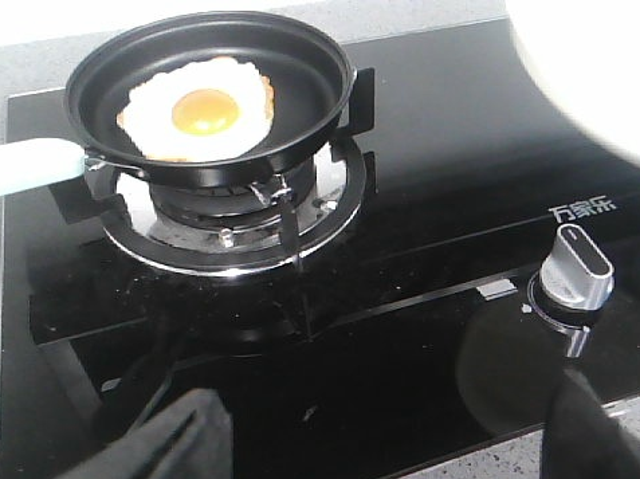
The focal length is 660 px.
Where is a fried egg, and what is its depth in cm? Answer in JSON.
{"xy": [205, 110], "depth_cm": 38.2}
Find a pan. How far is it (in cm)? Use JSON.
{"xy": [313, 77], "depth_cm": 42.3}
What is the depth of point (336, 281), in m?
0.395
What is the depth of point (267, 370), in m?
0.351
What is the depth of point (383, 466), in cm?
31.4
